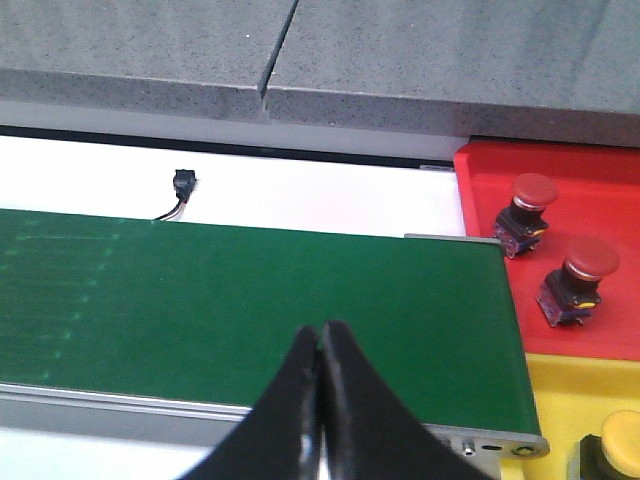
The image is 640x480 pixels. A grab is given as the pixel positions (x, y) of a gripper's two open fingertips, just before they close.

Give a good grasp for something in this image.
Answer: [[153, 186], [217, 184]]

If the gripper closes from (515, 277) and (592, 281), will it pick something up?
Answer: No

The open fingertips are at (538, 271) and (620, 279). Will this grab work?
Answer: Yes

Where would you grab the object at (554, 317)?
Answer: [[542, 258], [616, 297]]

